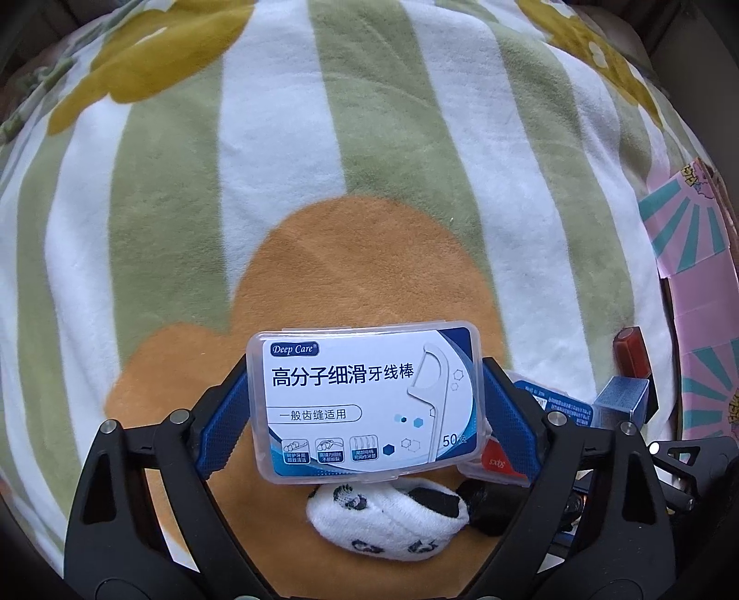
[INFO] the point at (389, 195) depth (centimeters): 13
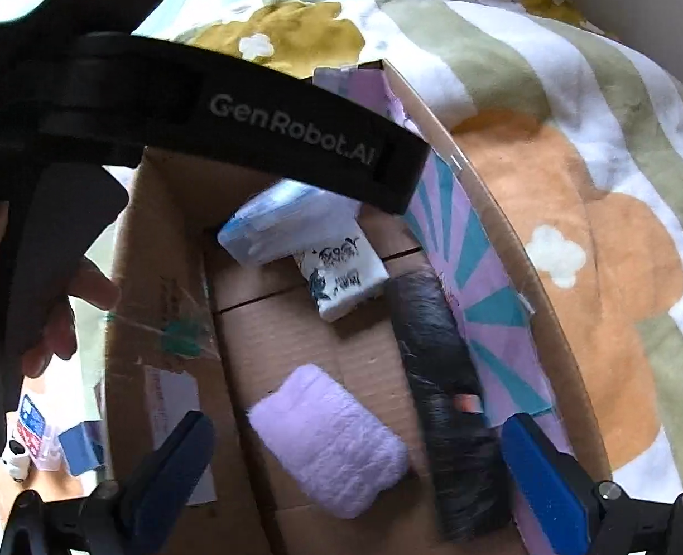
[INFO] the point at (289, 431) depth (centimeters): 15
